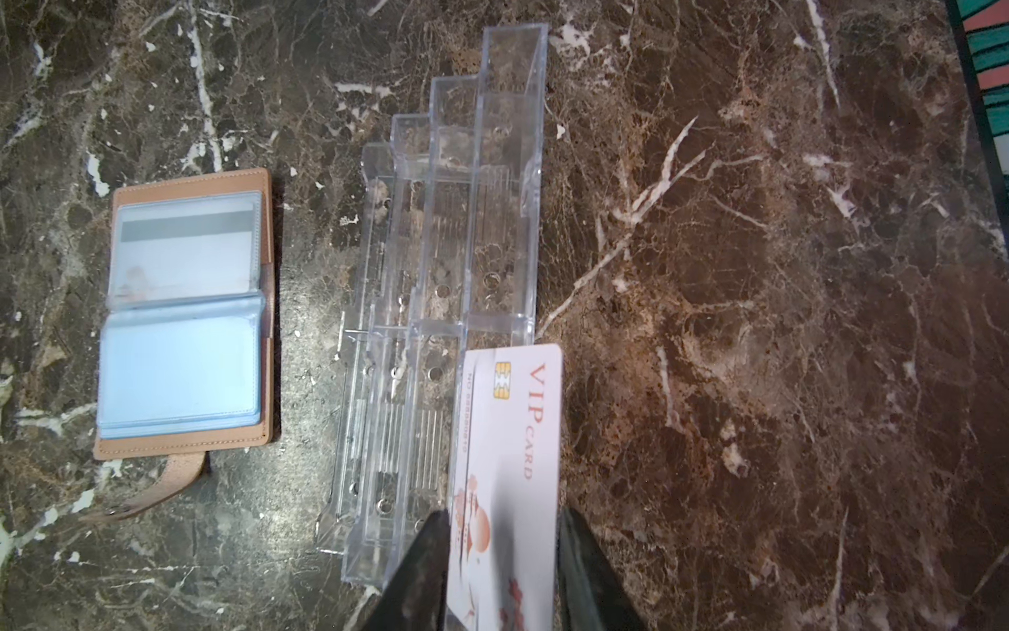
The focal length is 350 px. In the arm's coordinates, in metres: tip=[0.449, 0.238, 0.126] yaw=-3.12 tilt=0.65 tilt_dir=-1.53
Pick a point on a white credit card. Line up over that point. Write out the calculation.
White credit card: at (506, 469)
Where the gripper would land: (497, 517)
Error right in the image ≈ 0.003 m
Error up in the image ≈ 0.012 m
Image right, in the arm's axes = (cos(yaw), sin(yaw)) = (cos(-3.12), sin(-3.12)) = (-1.000, -0.022)
Image up, in the arm's axes = (-sin(yaw), cos(yaw)) = (0.022, -1.000)
Move = error right * image right + error up * image up = 0.003 * (-1.000, -0.022) + 0.012 * (0.022, -1.000) = (-0.003, -0.012) m
Goal = tip + move = (0.449, 0.238) + (-0.003, -0.012) = (0.446, 0.226) m
Length of the move = sqrt((-0.003)^2 + (-0.012)^2) = 0.012 m
Lined up before moving (within 0.02 m)? 0.012 < 0.02, so yes
